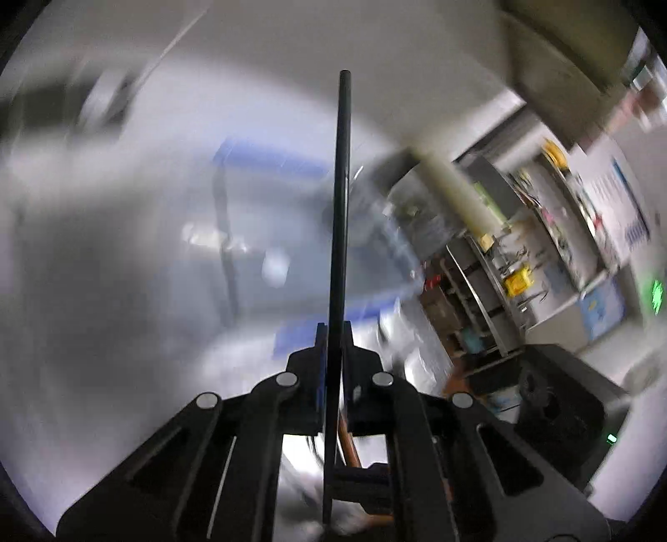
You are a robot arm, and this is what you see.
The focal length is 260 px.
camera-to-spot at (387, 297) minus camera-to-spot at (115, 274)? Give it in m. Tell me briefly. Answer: Just about 0.139 m.
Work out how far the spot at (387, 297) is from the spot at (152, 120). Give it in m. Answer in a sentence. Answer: It comes to 0.431 m.
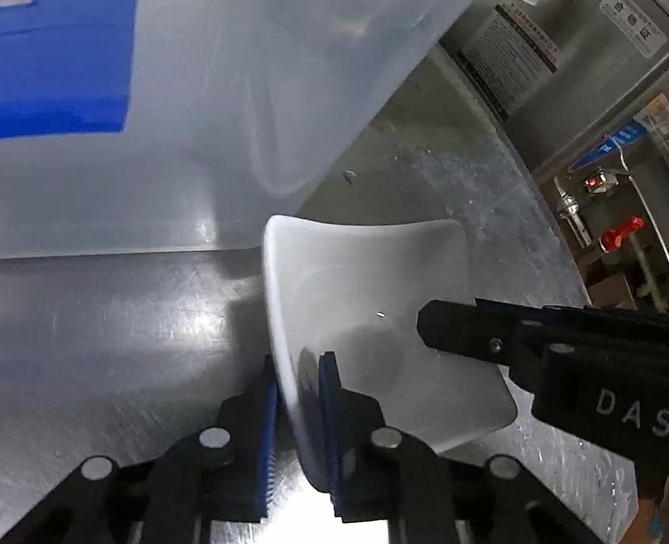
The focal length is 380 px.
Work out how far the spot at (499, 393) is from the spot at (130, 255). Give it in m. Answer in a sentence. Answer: It comes to 0.170 m.
